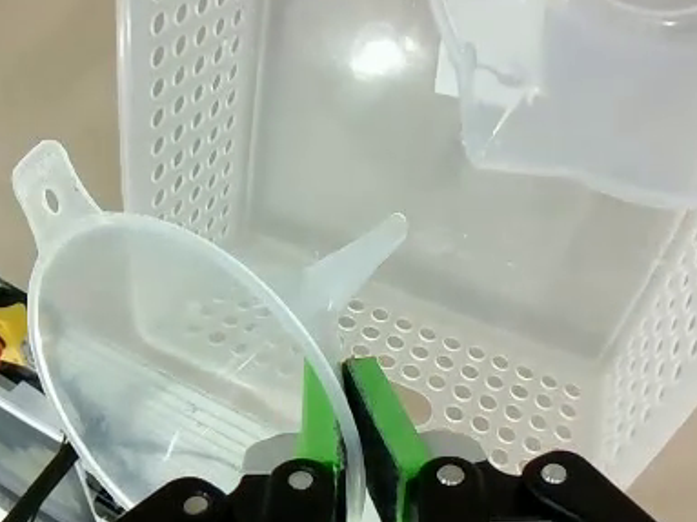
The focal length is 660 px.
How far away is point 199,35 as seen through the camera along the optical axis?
22.3 centimetres

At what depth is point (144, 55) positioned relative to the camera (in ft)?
0.655

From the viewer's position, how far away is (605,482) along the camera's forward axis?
0.103 meters

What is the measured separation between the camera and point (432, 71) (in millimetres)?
244

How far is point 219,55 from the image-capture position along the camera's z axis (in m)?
0.242

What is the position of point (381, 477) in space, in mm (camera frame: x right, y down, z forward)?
(6, 41, 120)

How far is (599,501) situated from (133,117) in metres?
0.181

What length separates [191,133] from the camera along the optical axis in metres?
0.247

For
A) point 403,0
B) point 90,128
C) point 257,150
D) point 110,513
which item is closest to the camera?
point 403,0

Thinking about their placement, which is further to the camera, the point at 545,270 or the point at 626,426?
the point at 545,270

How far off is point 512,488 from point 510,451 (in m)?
0.164

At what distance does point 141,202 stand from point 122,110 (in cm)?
4.1

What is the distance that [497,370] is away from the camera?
0.969 feet

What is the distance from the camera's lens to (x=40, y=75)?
1.056 ft

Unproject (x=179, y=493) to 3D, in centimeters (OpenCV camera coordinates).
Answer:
(-2.7, 3.8, 10.0)

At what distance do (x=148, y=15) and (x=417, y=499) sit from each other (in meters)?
0.165

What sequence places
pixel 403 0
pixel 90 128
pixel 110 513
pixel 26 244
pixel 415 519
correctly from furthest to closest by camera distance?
1. pixel 110 513
2. pixel 26 244
3. pixel 90 128
4. pixel 403 0
5. pixel 415 519

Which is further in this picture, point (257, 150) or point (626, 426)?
point (257, 150)

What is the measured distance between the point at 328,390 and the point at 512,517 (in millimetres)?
45

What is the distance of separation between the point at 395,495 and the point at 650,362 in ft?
0.533

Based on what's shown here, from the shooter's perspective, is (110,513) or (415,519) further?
(110,513)

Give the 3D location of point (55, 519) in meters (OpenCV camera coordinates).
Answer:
(-0.522, 0.471, 1.052)

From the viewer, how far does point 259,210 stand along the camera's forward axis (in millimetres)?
317
